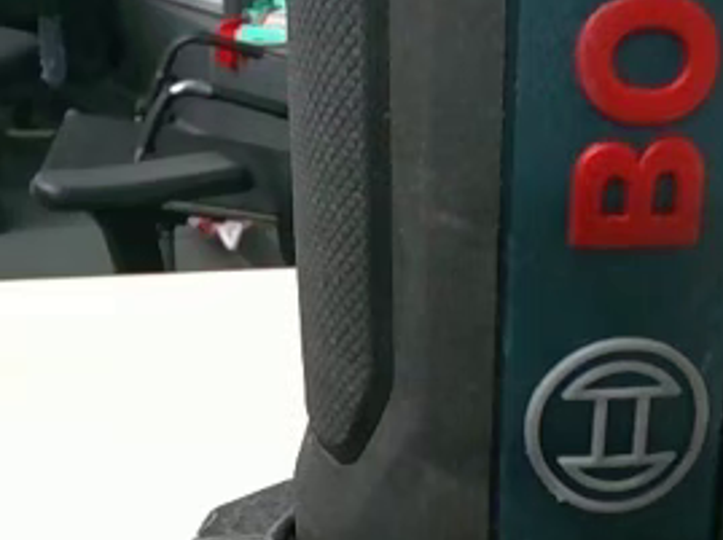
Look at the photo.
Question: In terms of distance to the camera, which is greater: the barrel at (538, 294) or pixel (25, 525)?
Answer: I think pixel (25, 525).

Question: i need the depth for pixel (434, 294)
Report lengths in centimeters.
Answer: Looks like 6 cm.

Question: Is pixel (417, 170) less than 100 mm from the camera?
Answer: yep

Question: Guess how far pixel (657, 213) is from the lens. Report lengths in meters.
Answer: Somewhere near 0.06 m.

